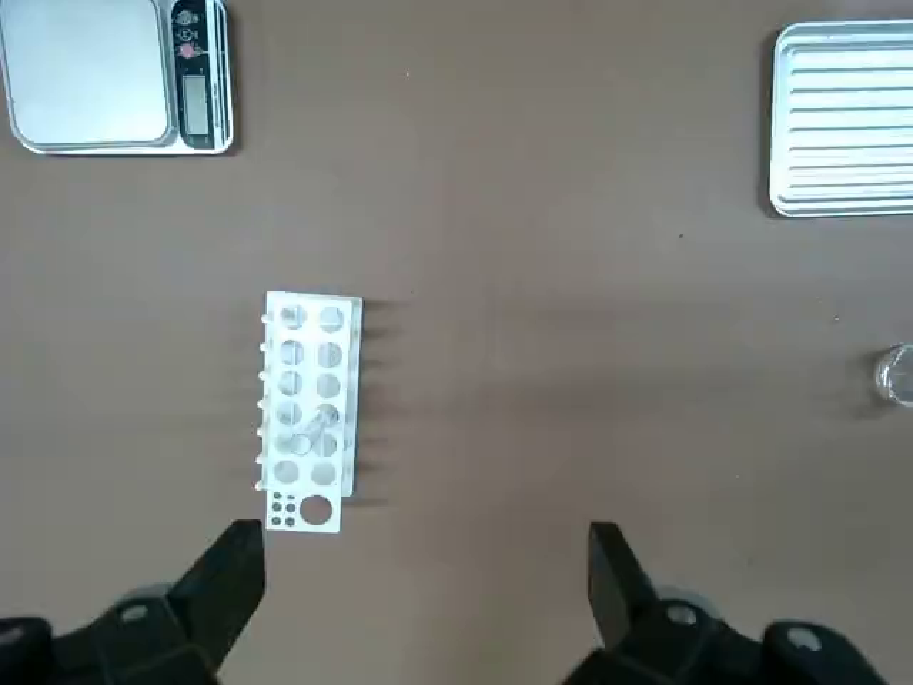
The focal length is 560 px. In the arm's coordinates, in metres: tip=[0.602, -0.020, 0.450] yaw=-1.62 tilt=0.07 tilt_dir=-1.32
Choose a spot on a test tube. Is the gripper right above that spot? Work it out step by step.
Test tube: pixel (310, 433)
Going straight down, the gripper lands at: (429, 353)
Offset right in the picture ≈ -0.110 m
Offset up in the picture ≈ -0.063 m
Picture right, in the arm's axes = (cos(yaw), sin(yaw)) = (cos(-1.62), sin(-1.62)) = (-0.049, -0.999)
Picture up, in the arm's axes = (-sin(yaw), cos(yaw)) = (0.999, -0.049)
Move = offset right × picture right + offset up × picture up = -0.110 × (-0.049, -0.999) + (-0.063) × (0.999, -0.049) = (-0.058, 0.113) m
New position = tip + move = (0.602, -0.020) + (-0.058, 0.113) = (0.544, 0.093) m
Distance to move = √((-0.058)² + 0.113²) = 0.127 m
Lined up (within 0.02 m)? 0.127 ≥ 0.02, so no
